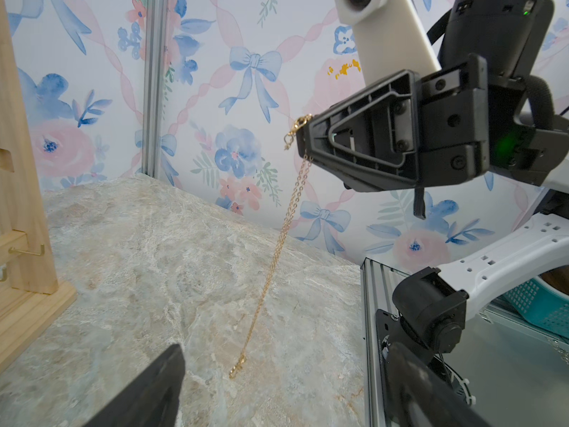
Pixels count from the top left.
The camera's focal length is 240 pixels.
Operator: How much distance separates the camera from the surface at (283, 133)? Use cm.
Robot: 62.7 centimeters
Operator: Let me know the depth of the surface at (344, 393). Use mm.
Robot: 315 millimeters
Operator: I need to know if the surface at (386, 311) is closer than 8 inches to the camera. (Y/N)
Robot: N
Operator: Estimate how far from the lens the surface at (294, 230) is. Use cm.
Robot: 69.8 centimeters
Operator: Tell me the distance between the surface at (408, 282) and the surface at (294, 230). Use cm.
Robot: 38.8 centimeters
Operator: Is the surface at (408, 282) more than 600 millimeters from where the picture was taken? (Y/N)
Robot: N
